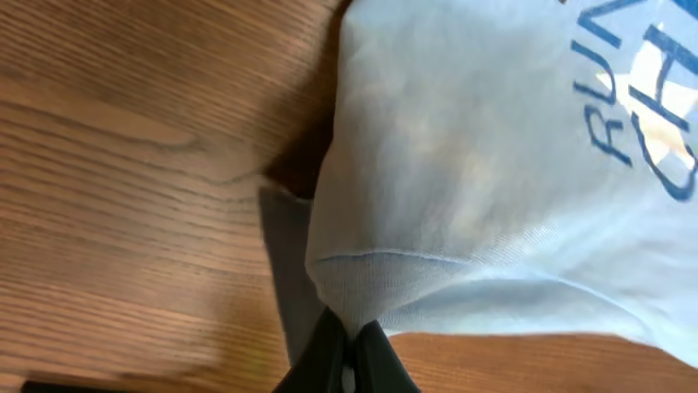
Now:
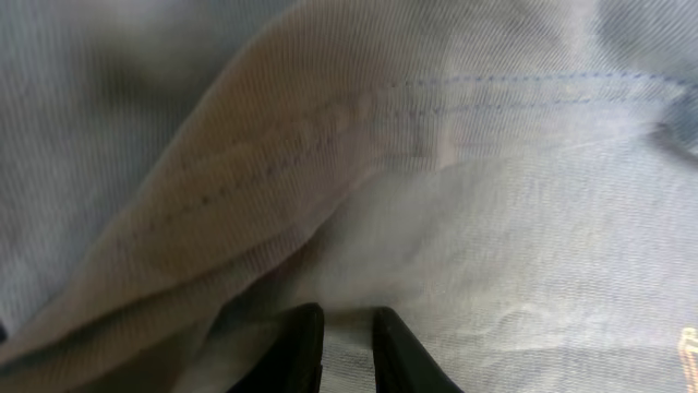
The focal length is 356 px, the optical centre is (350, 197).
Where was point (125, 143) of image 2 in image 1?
out of view
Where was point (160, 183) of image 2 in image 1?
out of view
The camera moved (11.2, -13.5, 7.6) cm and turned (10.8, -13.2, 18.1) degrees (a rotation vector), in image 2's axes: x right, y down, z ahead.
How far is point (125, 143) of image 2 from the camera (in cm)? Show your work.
Match in image 1: out of view, so can't triangulate
Depth ≈ 8.7 cm
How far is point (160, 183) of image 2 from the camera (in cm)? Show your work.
Match in image 1: out of view, so can't triangulate
Depth ≈ 8.7 cm
